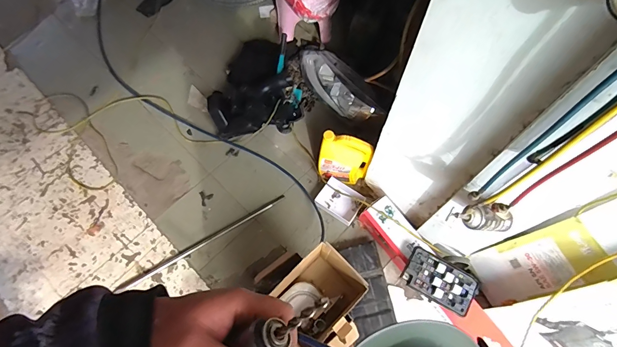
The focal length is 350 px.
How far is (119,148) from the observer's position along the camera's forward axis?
159.6cm

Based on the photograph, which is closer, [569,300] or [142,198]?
[569,300]

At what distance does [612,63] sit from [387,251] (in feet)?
3.318

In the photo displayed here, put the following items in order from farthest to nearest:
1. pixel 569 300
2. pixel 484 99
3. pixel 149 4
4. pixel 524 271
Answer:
pixel 149 4, pixel 524 271, pixel 569 300, pixel 484 99

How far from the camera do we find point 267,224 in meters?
1.490

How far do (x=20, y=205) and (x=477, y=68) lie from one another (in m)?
1.779

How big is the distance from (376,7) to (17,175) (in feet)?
5.743

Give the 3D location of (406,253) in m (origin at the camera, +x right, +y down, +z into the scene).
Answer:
(0.375, 0.303, 1.339)

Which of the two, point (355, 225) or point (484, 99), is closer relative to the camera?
point (484, 99)

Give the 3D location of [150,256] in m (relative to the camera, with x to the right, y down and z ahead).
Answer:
(-0.638, 0.336, 1.416)

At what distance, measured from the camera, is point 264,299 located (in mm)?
326

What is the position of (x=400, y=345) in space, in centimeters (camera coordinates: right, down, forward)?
(5.9, 11.0, 22.4)

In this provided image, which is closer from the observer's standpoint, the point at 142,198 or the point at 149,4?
the point at 142,198

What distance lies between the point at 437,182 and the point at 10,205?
171.3 cm

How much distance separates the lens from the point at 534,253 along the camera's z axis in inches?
45.33

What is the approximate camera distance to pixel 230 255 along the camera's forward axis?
1.448 metres

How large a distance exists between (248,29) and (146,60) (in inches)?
21.95

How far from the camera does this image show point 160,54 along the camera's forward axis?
6.085ft

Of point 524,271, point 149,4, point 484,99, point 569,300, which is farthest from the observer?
point 149,4

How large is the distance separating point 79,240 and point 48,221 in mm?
173

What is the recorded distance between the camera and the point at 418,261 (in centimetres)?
123.9

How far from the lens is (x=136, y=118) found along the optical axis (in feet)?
5.441

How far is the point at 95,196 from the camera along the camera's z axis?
59.75 inches
